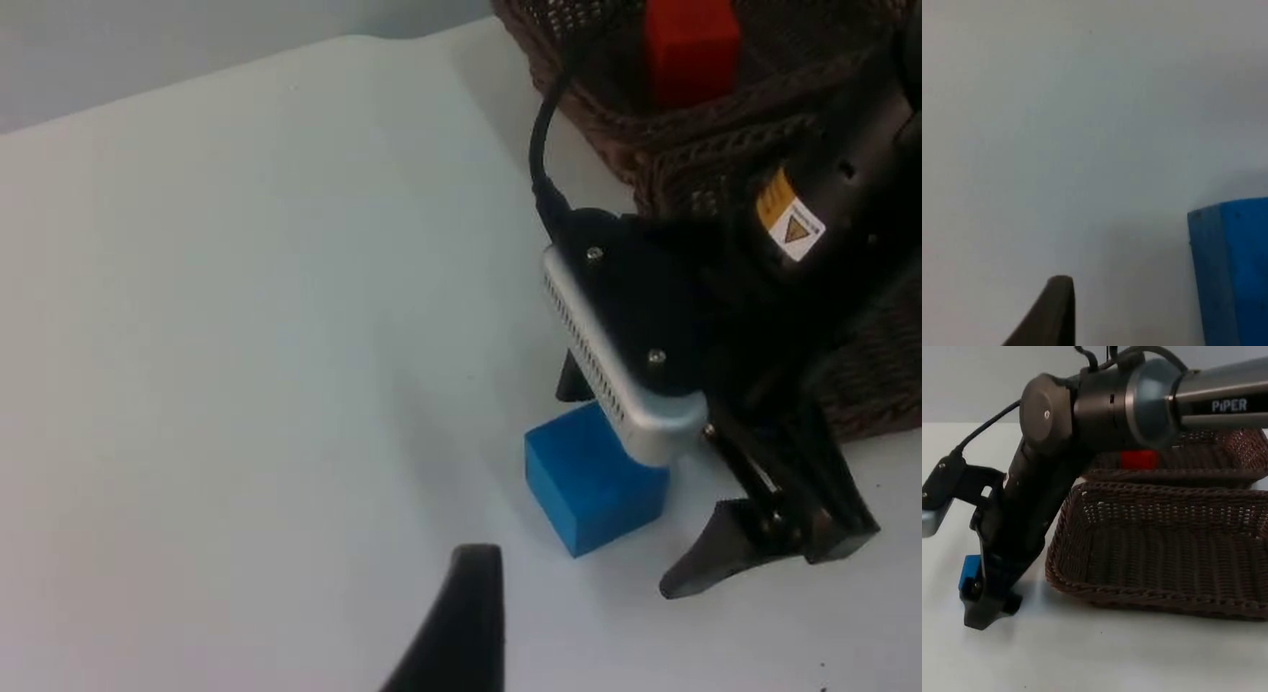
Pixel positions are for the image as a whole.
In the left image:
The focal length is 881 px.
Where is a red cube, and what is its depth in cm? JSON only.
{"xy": [690, 37], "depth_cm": 53.8}
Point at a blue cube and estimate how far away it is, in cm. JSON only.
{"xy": [593, 482], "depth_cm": 39.7}
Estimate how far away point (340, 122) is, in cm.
62.4
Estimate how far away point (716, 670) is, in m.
0.395
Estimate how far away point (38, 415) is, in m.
0.500
